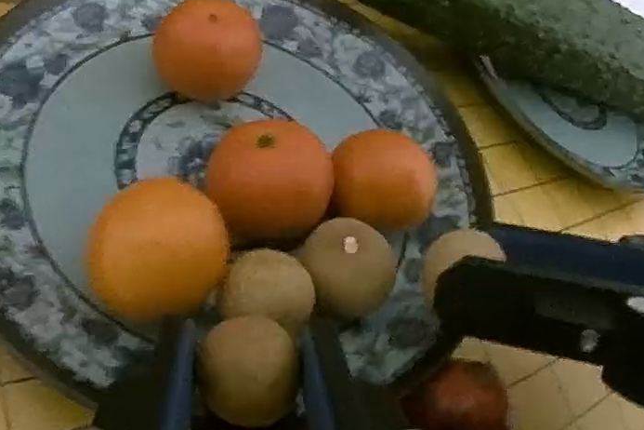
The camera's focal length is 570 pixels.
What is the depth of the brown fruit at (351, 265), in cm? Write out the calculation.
Real span ≈ 2.6 cm
Edge pixels: (331, 220), (371, 311)
Span in pixels = √((371 − 331)² + (311 − 220)²) = 99 px
Depth = focal length × real span ÷ span in pixels = 570 × 2.6 ÷ 99 = 15.0 cm
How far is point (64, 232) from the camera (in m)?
0.152
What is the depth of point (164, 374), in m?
0.099
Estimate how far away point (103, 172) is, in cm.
16.7
